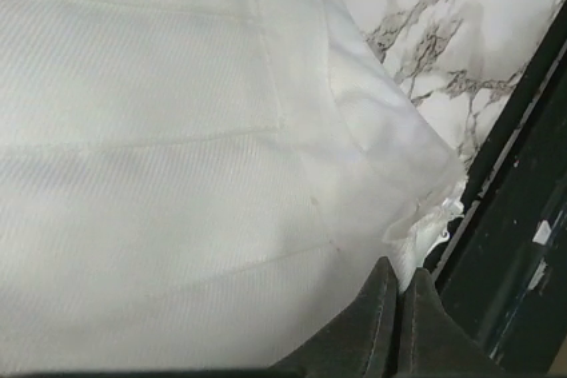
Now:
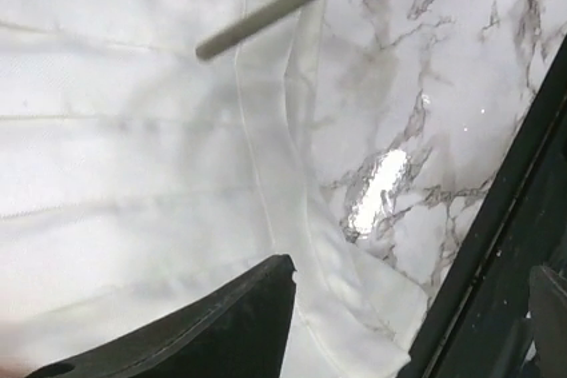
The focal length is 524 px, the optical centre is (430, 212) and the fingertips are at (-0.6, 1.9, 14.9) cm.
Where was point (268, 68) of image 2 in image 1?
out of view
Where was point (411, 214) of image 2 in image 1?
[430, 102]
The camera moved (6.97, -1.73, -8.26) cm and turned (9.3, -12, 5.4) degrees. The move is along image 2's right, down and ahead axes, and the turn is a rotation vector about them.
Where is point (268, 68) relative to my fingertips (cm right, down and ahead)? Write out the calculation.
Match in image 1: out of view, so can't triangulate
Depth ~ 28.4 cm
Right of the camera = (x - centre x) * depth / focal length = (268 - 430) * 28.4 / 524 = -8.8 cm
Down from the camera = (y - centre y) * depth / focal length = (68 - 212) * 28.4 / 524 = -7.8 cm
From the fingertips = (right, down, depth) - fingertips = (-8.8, -7.8, 28.4) - (-0.6, 1.9, 14.9) = (-8.2, -9.7, 13.5) cm
Between the fingers? no
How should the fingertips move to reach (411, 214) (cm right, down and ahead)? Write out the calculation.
Match in image 1: (430, 102)
Lens distortion: small
Corrected for the turn = (430, 102) rotated by (-9.3, 12, -5.4) degrees = (534, 183)
Shift in x = 534 - 411 = 123 px
Pixels from centre = 534 - 430 = 104 px
Depth = (focal length * move right - pixels from centre * move ahead) / shift = (524 * 6.97 - 104 * (-8.26)) / 123 = (3652.28 - (-859.04)) / 123 = 4511.32 / 123 = 36.7 cm
Right of the camera = (x - centre x) * depth / focal length = (411 - 430) * 36.7 / 524 = -1.3 cm
Down from the camera = (y - centre y) * depth / focal length = (214 - 212) * 36.7 / 524 = 0.1 cm
From the fingertips = (right, down, depth) - fingertips = (-1.3, 0.1, 36.7) - (-0.6, 1.9, 14.9) = (-0.7, -1.8, 21.8) cm
Between the fingers? no
